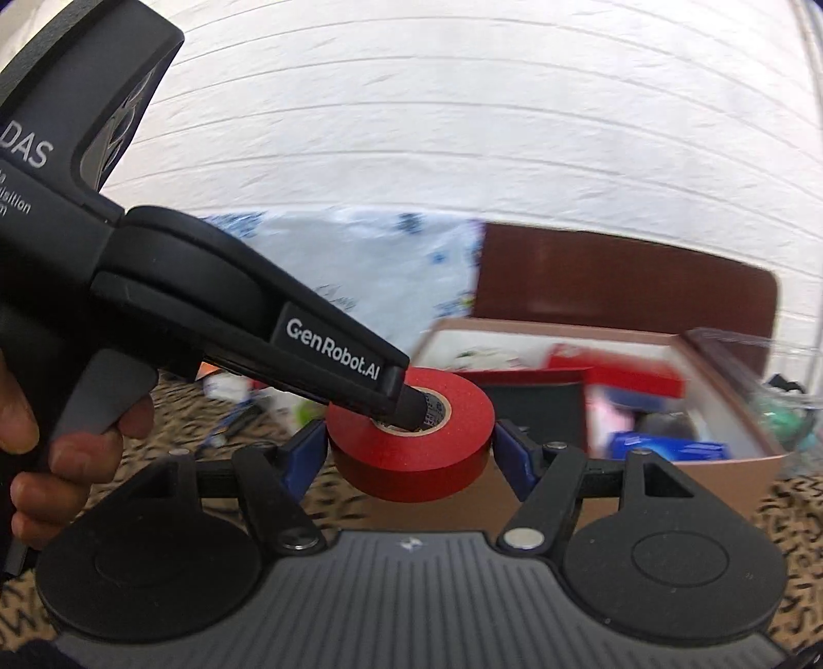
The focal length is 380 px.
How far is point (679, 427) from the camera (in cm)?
27.1
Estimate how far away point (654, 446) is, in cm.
22.1
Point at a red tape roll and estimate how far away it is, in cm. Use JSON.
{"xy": [395, 465], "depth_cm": 11.4}
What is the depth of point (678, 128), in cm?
39.5
